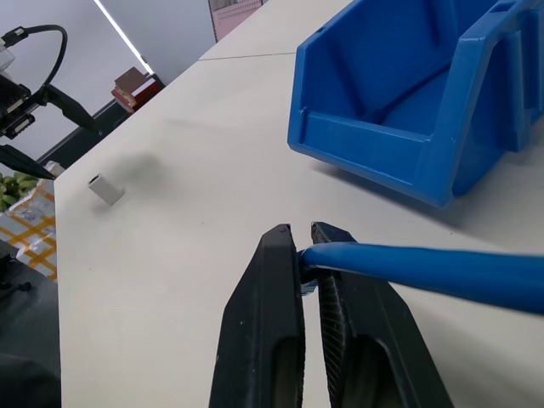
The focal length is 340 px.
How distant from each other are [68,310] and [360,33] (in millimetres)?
307

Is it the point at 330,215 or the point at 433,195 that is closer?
the point at 433,195

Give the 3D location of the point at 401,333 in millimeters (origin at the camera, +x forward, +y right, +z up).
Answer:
(61, 25, -23)

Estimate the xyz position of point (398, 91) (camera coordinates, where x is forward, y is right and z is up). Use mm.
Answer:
(218, 86, 76)

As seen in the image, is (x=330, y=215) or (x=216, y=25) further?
(x=216, y=25)

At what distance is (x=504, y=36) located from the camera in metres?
0.12

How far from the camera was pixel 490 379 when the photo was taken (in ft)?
0.36

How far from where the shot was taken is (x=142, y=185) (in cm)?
38.5

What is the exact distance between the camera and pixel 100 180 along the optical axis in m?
0.36

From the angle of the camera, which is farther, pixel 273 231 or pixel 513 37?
pixel 513 37

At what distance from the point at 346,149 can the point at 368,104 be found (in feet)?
0.19

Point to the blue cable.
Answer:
(442, 268)

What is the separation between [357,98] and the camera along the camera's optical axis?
20.6 centimetres

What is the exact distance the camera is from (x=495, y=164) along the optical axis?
0.17 metres

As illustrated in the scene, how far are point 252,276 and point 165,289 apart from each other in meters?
0.18

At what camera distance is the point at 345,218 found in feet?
0.64

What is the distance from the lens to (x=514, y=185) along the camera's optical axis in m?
0.15

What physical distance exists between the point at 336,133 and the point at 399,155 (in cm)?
4.3
